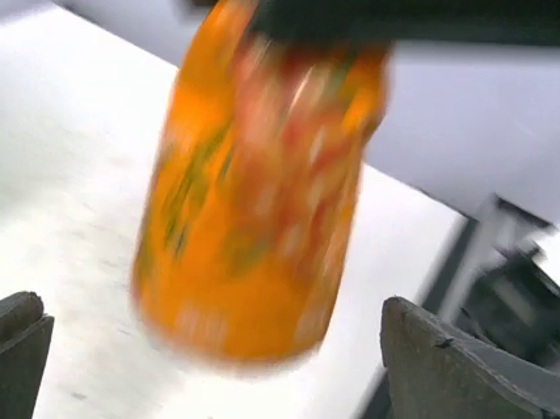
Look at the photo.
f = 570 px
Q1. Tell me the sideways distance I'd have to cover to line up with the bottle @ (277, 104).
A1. right by 0.6 in

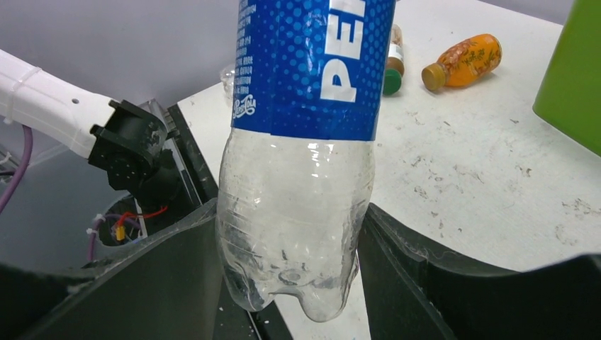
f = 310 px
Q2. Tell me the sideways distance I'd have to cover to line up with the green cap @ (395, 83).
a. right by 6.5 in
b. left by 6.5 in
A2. a.

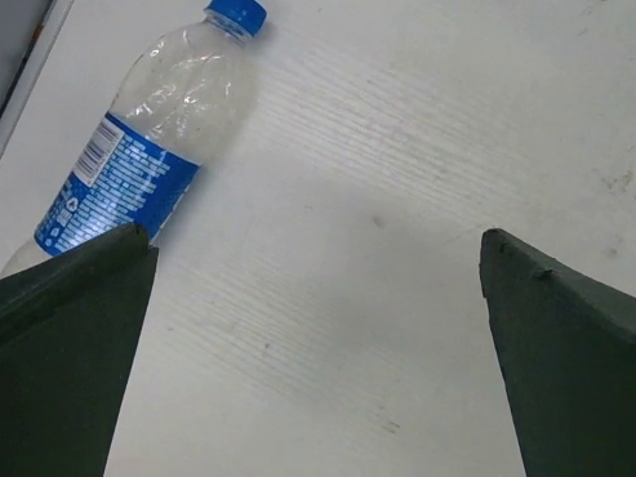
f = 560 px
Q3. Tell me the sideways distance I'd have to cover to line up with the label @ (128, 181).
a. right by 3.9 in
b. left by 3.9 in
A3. b.

